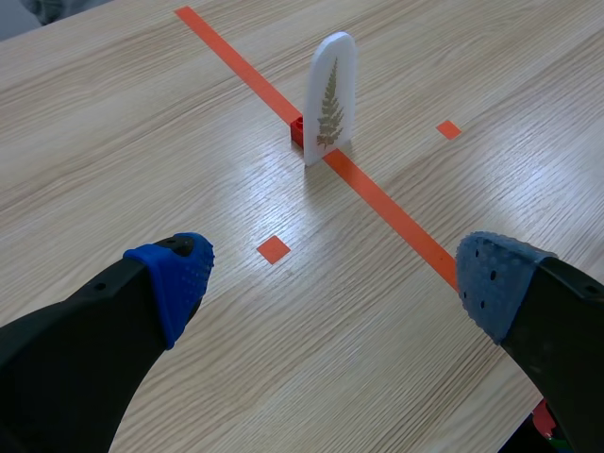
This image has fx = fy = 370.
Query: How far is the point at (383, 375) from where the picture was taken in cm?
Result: approximately 26.2 centimeters
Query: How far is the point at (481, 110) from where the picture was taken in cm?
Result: approximately 37.4 centimeters
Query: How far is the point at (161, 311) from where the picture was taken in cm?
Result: approximately 9.5 centimeters
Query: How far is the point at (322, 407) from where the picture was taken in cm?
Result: approximately 25.1 centimeters
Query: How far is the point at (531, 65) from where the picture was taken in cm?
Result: approximately 40.5 centimeters
